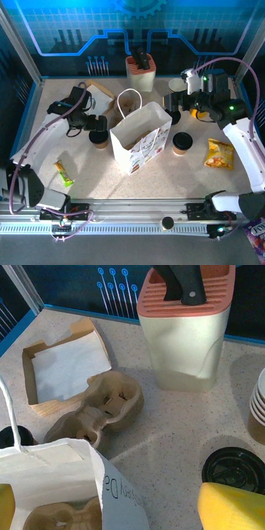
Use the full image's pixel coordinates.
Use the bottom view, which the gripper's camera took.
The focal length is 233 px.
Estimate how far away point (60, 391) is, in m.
0.581
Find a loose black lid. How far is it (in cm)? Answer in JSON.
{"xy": [236, 469], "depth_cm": 35.7}
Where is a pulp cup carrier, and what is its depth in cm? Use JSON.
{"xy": [65, 528], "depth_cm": 40.7}
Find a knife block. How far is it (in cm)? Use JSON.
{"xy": [184, 330], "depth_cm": 33.7}
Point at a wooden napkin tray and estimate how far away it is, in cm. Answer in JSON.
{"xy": [65, 365], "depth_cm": 62.1}
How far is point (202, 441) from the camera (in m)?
0.421
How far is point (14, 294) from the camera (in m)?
0.803
